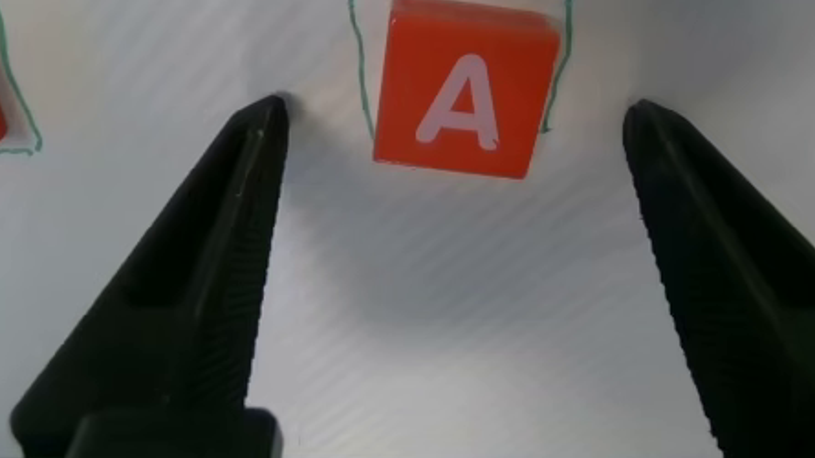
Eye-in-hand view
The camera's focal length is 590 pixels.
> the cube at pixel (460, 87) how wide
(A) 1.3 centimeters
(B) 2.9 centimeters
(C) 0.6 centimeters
(B) 2.9 centimeters
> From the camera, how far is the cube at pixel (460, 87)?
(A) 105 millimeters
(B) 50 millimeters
(A) 105 millimeters
